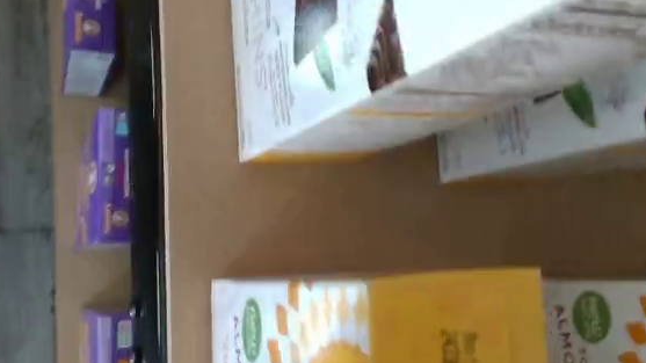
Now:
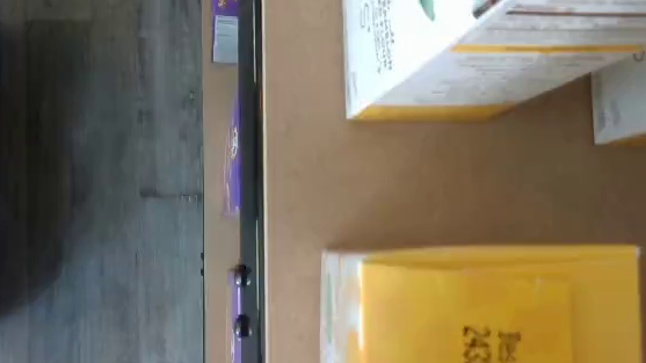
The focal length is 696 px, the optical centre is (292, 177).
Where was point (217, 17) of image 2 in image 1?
[72, 51]
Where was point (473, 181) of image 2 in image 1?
[348, 215]
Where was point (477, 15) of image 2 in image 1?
[372, 91]
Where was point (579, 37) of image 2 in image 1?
[443, 107]
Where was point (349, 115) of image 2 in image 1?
[243, 157]
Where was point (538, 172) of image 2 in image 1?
[399, 205]
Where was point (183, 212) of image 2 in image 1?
[31, 249]
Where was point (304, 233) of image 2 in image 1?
[205, 265]
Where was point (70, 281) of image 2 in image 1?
out of view
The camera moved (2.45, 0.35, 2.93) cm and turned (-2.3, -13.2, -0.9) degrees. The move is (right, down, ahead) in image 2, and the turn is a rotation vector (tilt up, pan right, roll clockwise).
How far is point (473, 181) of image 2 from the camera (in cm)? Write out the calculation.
Match in image 1: (348, 215)
Lens distortion: small
Without the rotation = (348, 215) rotated by (2.3, 13.2, 0.9) degrees = (515, 190)
Shift in x = 515 - 473 = 42 px
Pixels from centre = 515 - 292 = 223 px
Depth = (focal length · move right - pixels from centre · move ahead) / shift = (696 · 2.45 - 223 · 2.93) / 42 = (1705.2 - 653.39) / 42 = 1051.81 / 42 = 25.0 cm
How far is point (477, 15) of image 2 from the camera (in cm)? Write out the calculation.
Match in image 1: (372, 91)
Lens distortion: small
Without the rotation = (372, 91) rotated by (2.3, 13.2, 0.9) degrees = (545, 59)
Shift in x = 545 - 477 = 68 px
Pixels from centre = 545 - 292 = 253 px
Depth = (focal length · move right - pixels from centre · move ahead) / shift = (696 · 2.45 - 253 · 2.93) / 68 = (1705.2 - 741.29) / 68 = 963.91 / 68 = 14.2 cm
